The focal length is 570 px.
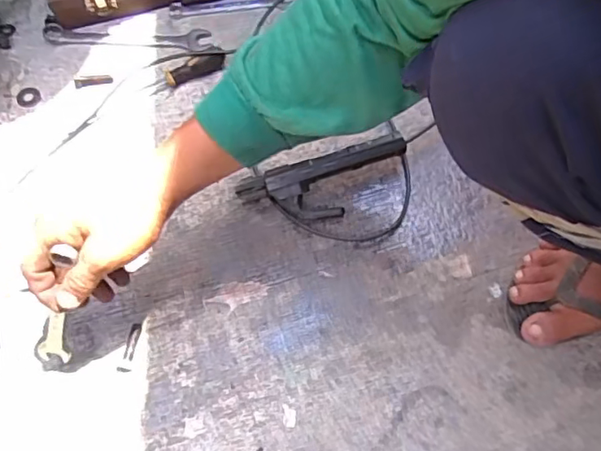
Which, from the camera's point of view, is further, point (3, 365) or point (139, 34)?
point (139, 34)

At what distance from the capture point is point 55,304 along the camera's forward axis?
0.46 metres

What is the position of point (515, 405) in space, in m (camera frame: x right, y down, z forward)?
(0.210, 0.175, 0.539)

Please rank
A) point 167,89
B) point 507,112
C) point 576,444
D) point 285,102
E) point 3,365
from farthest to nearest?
point 167,89
point 3,365
point 576,444
point 285,102
point 507,112

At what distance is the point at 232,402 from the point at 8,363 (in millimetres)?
232

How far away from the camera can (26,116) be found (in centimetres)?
69.7

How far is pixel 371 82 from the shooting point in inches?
15.74

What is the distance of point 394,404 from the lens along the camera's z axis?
544mm

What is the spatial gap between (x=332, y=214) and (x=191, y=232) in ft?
0.51

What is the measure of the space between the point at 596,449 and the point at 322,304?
29.6cm

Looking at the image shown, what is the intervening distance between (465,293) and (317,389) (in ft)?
0.60

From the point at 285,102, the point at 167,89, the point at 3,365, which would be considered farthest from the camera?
the point at 167,89

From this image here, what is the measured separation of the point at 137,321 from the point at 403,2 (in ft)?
1.35

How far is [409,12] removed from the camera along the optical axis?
333mm

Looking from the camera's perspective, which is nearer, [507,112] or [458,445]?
[507,112]

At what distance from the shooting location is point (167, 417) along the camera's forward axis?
55.2 cm

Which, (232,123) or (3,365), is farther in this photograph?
(3,365)

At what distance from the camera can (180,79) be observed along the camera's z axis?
0.70 m

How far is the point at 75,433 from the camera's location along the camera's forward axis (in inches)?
21.75

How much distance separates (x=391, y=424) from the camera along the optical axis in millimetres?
537

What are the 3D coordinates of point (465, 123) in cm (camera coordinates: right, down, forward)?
(8.3, -5.1, 27.9)

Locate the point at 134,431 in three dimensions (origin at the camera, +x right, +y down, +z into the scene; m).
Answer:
(-0.158, 0.197, 0.549)

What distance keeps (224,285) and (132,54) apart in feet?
1.09
